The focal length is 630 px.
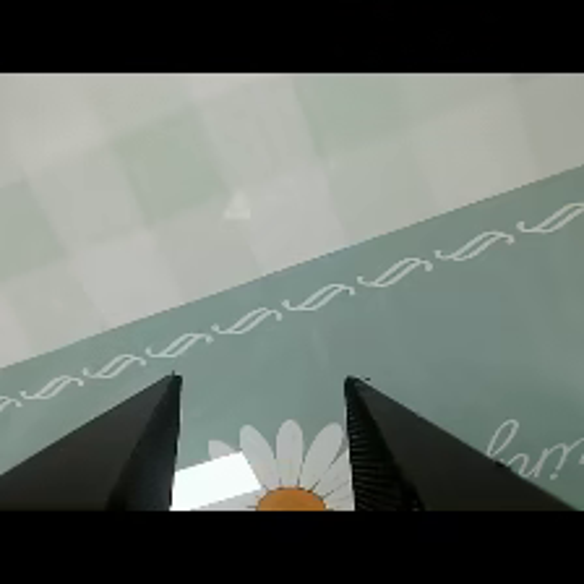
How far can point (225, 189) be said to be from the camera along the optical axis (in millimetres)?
267

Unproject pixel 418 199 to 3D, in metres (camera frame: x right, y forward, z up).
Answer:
(0.061, 0.263, 0.043)

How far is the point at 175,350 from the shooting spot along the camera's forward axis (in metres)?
0.300

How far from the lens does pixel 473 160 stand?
0.254m

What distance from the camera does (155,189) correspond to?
26.9 cm

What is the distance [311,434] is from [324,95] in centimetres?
16.2

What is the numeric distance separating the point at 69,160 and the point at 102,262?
47 millimetres

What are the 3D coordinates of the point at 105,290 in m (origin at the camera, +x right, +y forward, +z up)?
(-0.077, 0.289, 0.005)

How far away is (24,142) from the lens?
264mm

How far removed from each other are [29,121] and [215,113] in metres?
0.078

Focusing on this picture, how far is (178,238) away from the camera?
27.7cm

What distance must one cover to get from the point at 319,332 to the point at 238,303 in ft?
0.130

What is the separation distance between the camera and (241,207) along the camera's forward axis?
26.9cm

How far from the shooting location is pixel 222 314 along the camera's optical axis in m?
0.290

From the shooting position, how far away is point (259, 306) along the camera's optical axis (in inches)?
11.31

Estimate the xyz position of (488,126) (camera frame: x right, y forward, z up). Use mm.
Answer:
(86, 249, 70)

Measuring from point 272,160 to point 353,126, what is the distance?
0.036 metres
